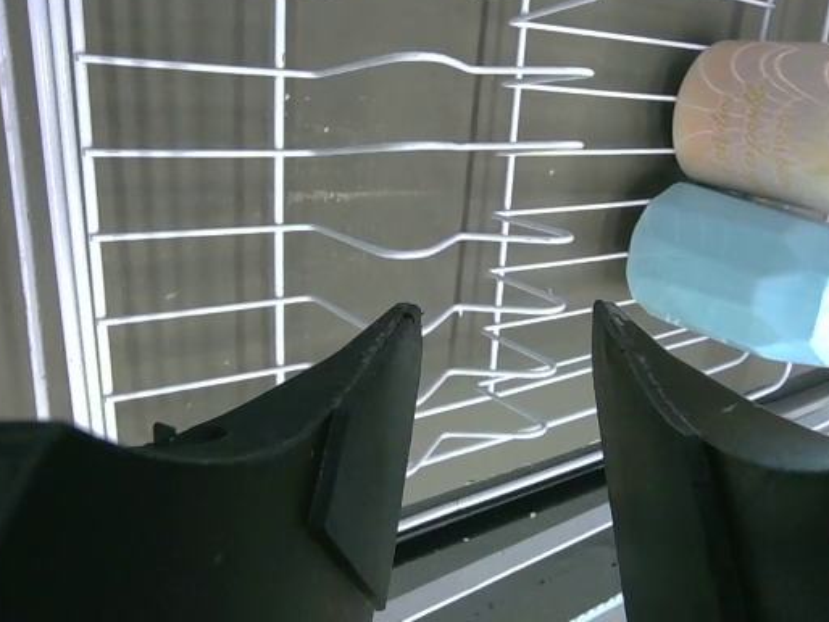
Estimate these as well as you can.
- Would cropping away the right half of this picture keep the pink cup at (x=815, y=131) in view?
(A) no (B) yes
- A
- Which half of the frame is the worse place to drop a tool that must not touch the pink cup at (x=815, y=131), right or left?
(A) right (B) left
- A
